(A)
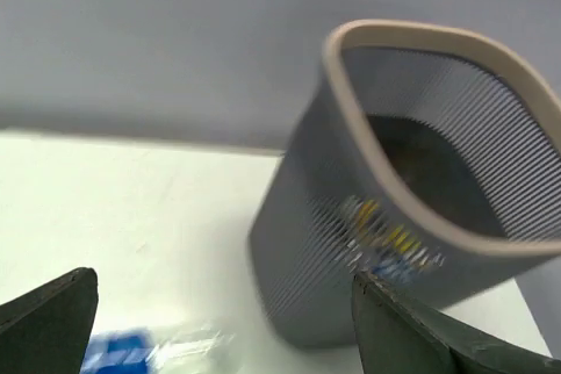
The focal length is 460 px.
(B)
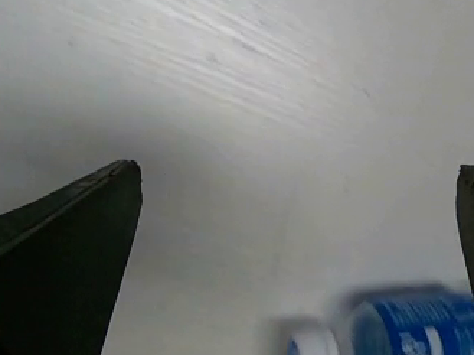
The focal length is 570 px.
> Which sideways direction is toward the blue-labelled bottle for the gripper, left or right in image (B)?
Right.
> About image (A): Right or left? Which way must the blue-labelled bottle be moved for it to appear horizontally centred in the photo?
Right.
